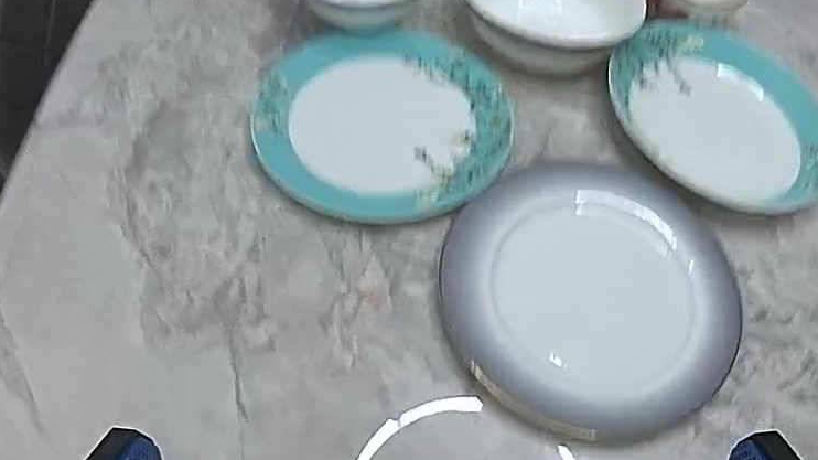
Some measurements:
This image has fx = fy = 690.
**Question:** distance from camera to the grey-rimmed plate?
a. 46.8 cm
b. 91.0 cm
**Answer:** a. 46.8 cm

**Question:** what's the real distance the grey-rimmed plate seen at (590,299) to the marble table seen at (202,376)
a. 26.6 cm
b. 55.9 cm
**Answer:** a. 26.6 cm

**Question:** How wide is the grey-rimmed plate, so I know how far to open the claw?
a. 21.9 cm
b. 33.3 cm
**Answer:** a. 21.9 cm

